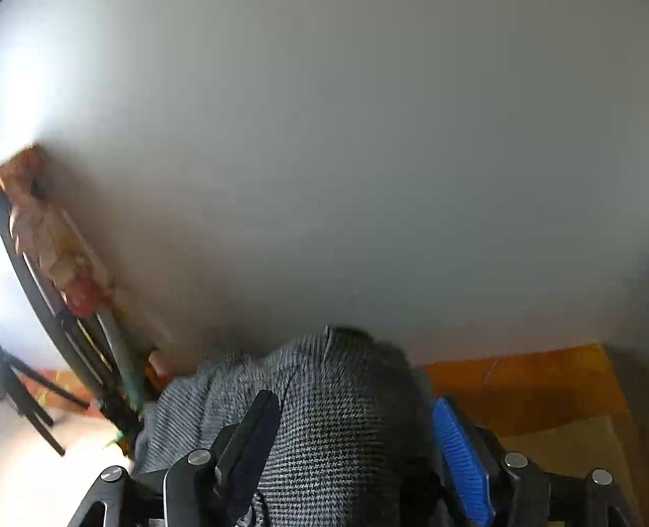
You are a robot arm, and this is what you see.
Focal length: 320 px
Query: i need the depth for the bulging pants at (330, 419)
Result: About 0.126 metres.
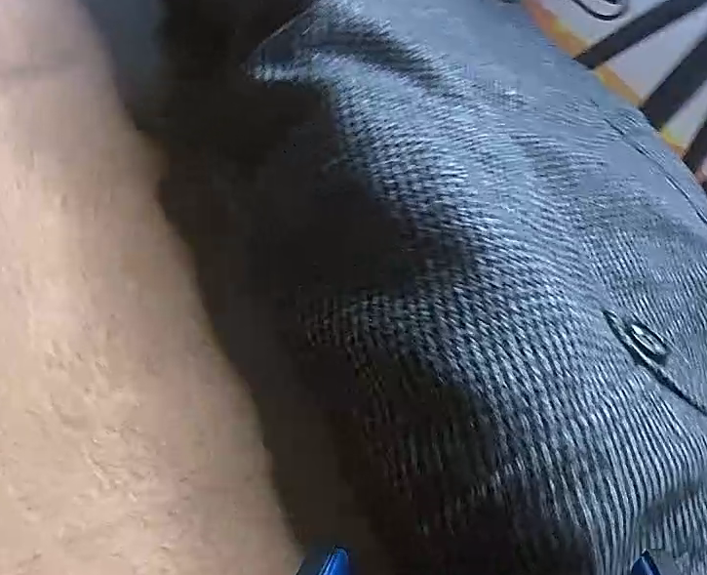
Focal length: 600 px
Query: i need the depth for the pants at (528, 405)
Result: About 0.093 metres.
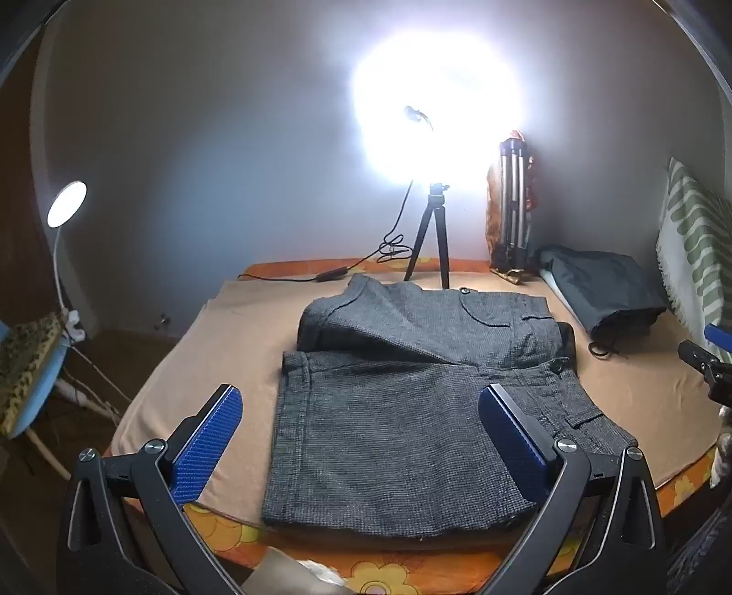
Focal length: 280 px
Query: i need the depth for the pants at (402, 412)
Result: About 0.275 metres.
